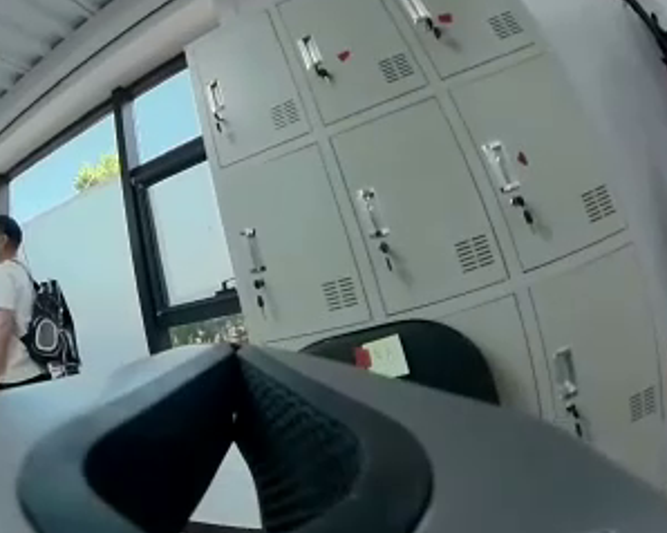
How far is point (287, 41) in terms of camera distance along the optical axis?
74.9 centimetres

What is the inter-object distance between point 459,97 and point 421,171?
0.618 ft

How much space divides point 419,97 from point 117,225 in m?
1.828

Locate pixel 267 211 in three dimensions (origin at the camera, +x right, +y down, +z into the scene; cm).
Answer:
(-15.0, -12.5, 77.2)

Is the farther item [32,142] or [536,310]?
[32,142]

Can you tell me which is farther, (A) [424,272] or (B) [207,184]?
(B) [207,184]

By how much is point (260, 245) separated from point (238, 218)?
0.088m

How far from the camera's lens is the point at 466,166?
696 millimetres

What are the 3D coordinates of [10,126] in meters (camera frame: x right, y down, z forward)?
(-2.363, -0.936, 1.617)

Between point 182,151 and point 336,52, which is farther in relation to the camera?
point 182,151

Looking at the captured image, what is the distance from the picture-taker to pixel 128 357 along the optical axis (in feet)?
5.712

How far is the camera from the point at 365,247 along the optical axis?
2.421ft

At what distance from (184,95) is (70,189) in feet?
3.694

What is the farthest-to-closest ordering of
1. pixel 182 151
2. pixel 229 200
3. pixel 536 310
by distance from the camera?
1. pixel 182 151
2. pixel 229 200
3. pixel 536 310

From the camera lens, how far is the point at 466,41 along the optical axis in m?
0.678

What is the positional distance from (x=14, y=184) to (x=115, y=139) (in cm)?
136.7

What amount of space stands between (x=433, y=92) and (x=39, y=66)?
243.3 centimetres

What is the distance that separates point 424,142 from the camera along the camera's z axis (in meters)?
0.708

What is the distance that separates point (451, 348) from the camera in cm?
67.0

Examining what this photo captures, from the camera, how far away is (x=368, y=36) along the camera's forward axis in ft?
2.345

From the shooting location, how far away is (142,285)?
163.6cm

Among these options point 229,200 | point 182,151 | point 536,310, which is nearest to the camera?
point 536,310

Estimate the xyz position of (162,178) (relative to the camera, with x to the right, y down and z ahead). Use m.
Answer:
(-0.941, -0.470, 1.668)
